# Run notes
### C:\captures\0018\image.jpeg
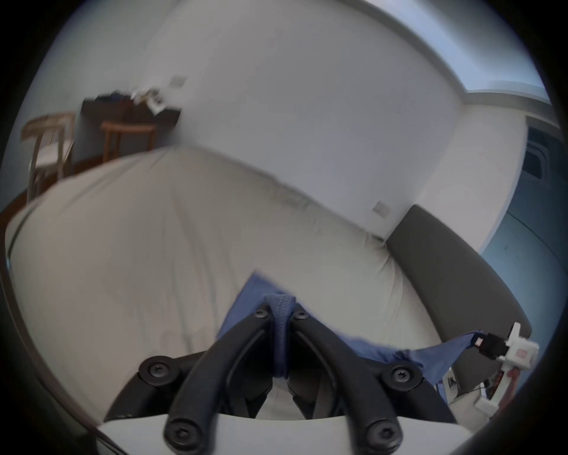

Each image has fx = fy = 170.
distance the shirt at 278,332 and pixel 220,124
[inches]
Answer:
59.4
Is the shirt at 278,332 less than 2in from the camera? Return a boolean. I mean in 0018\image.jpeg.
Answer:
false
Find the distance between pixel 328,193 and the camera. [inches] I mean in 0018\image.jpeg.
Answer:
54.5
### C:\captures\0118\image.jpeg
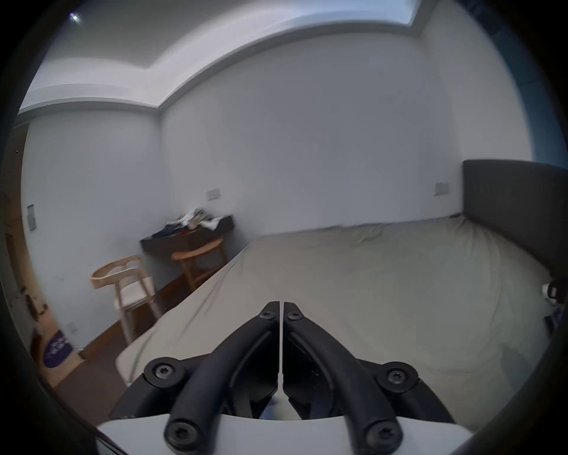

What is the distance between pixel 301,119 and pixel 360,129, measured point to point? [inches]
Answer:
19.7
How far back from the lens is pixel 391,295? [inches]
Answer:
20.7
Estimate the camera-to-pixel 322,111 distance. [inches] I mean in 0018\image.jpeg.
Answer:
42.3
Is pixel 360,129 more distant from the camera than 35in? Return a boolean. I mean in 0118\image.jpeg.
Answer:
true
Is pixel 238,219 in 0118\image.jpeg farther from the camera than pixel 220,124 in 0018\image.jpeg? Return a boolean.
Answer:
true
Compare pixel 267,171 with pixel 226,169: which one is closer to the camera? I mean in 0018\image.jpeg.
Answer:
pixel 226,169
